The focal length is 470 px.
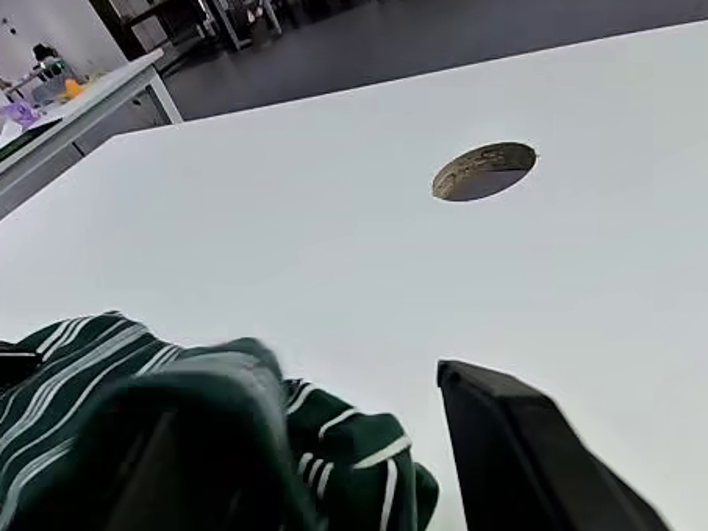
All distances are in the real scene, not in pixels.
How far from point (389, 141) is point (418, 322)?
0.179 metres

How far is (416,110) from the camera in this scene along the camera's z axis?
0.362m

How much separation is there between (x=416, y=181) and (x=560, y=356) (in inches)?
6.23

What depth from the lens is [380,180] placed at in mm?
314

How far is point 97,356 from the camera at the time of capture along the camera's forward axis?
0.245 metres

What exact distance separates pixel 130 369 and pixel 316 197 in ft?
0.536

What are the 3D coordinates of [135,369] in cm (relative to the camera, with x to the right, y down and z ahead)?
(-11.0, 5.2, 23.3)

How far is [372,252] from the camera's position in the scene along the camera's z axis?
259 millimetres

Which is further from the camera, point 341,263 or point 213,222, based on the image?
point 213,222

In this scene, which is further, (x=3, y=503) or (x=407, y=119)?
(x=407, y=119)

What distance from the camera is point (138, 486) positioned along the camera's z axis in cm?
5.7

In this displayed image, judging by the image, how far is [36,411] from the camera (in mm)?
222

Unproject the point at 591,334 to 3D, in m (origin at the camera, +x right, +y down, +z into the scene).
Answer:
(0.084, 0.025, 0.167)

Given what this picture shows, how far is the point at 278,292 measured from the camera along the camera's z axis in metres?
0.260

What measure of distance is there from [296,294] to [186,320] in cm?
6.7

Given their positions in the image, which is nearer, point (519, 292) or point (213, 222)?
point (519, 292)

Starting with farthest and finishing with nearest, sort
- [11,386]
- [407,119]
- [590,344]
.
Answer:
[407,119] → [11,386] → [590,344]

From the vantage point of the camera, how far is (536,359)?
0.167 m

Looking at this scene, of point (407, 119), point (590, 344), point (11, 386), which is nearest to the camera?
point (590, 344)

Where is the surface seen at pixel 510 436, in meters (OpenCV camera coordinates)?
(0.022, 0.024, 0.064)

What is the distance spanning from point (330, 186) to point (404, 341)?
16.4cm

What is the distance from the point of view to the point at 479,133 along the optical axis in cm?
30.2

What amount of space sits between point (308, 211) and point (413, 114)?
0.111 meters
